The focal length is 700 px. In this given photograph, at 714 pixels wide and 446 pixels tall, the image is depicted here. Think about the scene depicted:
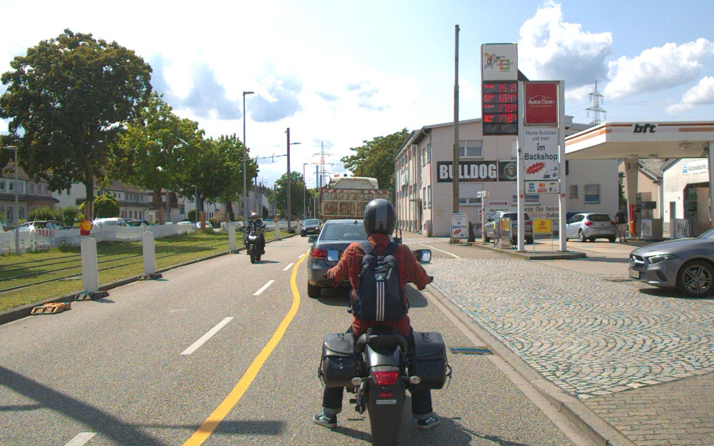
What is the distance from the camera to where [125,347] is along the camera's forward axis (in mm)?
8525

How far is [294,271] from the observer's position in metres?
19.7

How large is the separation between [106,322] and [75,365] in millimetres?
3398

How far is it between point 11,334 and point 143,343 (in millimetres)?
2611

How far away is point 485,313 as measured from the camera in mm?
10939

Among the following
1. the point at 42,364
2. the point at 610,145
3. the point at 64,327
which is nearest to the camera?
the point at 42,364

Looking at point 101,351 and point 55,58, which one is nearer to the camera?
point 101,351

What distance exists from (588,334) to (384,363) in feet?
16.5

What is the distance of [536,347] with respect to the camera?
8146 mm

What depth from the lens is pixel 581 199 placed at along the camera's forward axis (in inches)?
2350

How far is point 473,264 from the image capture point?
844 inches

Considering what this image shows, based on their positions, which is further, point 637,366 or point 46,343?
point 46,343

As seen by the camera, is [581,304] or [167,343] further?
[581,304]

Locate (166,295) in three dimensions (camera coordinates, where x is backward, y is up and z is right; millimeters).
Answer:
(-14332, -1419, -3895)

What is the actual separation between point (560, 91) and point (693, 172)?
974 inches

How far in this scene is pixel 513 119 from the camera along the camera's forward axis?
83.5 ft

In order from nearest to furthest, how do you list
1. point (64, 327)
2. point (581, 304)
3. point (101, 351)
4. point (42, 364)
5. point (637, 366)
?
point (637, 366) → point (42, 364) → point (101, 351) → point (64, 327) → point (581, 304)

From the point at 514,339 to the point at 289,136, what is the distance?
62628 mm

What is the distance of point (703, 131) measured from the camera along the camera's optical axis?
2837 centimetres

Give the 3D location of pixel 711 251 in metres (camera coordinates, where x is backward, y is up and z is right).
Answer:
(-12.13, -0.48, 6.22)

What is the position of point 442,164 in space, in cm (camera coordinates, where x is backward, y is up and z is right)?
(-4963, 399, 609)

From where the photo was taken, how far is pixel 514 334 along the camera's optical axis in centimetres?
903

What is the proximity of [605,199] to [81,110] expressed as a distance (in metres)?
42.4
